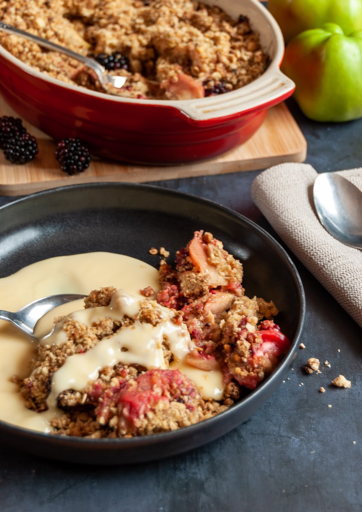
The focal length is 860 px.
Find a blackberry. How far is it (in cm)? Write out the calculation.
Position in the image: (72, 155)
Edges: (61, 140), (83, 170)
Size in pixels = √((83 - 61)² + (170 - 140)²) = 37 px
Physical size ≈ 2.5 cm
Depth = focal length · physical size / size in pixels = 860 · 2.5 / 37 = 58.1 cm
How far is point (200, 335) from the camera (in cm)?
47.0
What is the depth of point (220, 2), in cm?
65.3
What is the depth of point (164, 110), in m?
0.55
